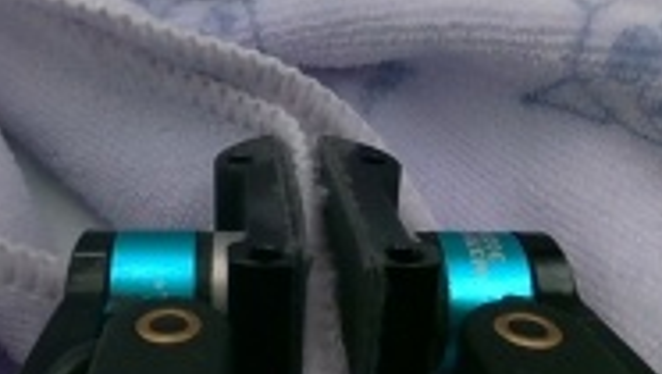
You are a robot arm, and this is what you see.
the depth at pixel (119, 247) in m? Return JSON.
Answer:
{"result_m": 0.082}
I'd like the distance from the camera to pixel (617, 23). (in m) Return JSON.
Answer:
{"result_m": 0.112}
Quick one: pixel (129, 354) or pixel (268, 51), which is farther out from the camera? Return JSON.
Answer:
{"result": "pixel (268, 51)"}
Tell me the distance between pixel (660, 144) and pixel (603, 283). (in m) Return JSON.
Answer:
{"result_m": 0.022}
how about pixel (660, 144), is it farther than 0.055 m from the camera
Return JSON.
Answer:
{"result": true}
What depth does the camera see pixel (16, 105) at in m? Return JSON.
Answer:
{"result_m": 0.110}
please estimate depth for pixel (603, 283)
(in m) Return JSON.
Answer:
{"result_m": 0.112}
